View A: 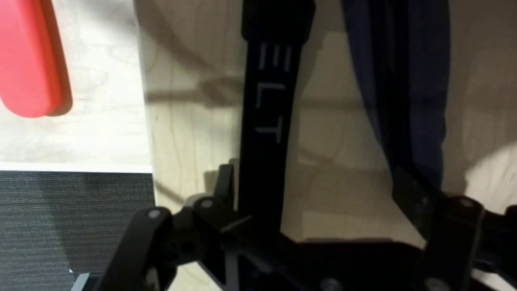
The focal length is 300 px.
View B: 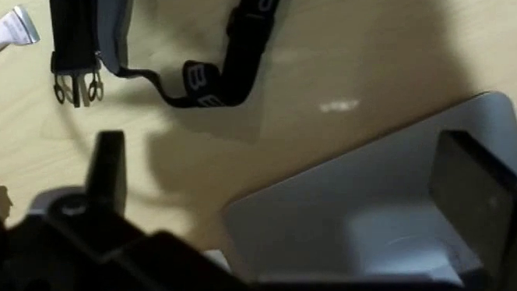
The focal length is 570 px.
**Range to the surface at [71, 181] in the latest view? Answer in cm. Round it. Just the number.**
46

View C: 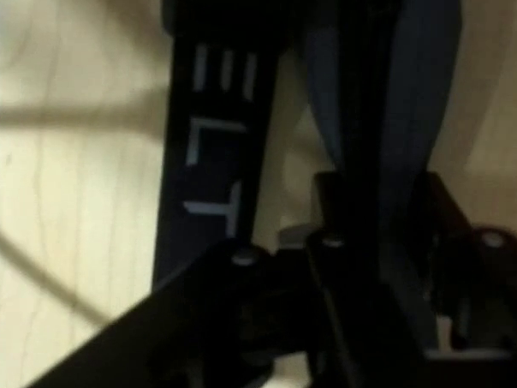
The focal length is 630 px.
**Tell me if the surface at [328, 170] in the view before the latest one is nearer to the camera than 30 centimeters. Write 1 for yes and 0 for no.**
0

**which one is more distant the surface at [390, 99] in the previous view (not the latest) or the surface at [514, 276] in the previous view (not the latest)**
surface at [390, 99] in the previous view (not the latest)

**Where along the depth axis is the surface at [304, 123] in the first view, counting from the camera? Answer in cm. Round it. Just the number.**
17

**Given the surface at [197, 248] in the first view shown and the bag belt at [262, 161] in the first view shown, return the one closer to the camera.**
surface at [197, 248] in the first view shown

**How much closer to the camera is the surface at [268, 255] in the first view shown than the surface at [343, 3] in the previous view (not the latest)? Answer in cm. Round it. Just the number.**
34

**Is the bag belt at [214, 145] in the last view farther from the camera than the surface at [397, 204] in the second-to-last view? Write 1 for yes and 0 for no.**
0

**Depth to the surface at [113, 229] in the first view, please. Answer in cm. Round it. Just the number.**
111

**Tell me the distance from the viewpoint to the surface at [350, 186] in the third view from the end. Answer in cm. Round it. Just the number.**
19

